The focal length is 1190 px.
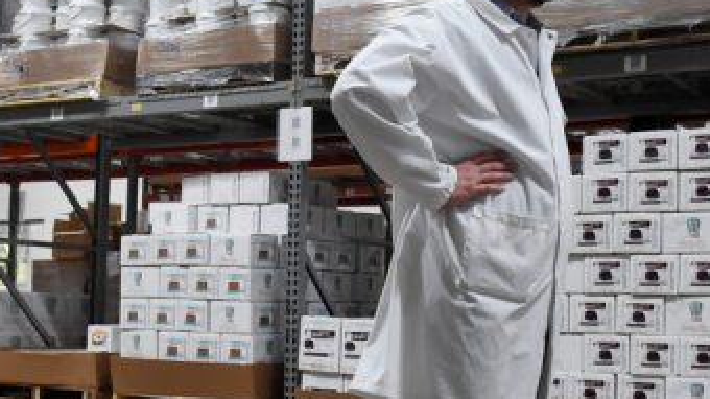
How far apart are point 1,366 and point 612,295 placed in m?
4.17

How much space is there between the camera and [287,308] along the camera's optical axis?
21.1 ft

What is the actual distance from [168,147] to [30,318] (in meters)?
1.94

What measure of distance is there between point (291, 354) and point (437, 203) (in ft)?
13.3

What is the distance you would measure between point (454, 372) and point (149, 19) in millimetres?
5074

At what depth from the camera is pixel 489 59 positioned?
2539 millimetres

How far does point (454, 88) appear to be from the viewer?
8.25ft

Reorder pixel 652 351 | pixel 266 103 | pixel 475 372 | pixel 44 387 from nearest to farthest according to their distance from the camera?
pixel 475 372 < pixel 652 351 < pixel 266 103 < pixel 44 387

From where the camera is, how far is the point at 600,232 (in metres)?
5.18

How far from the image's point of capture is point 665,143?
5041 mm

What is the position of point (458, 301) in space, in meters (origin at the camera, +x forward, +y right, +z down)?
(2.43, 0.21, 0.21)

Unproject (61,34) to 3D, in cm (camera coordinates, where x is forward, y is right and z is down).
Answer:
(753, -177, -101)

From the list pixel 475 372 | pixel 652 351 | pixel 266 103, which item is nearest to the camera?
pixel 475 372

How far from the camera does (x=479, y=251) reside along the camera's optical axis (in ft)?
7.97

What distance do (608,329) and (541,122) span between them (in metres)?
2.73

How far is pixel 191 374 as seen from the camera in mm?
6607

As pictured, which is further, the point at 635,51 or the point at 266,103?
the point at 266,103

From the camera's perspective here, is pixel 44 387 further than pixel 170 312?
Yes

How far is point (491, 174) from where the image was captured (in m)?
2.48

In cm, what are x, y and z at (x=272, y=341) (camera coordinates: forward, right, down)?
(659, -44, 77)

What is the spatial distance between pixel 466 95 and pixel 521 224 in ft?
0.98

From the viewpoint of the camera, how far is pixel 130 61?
7.33 m

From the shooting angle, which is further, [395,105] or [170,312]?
[170,312]
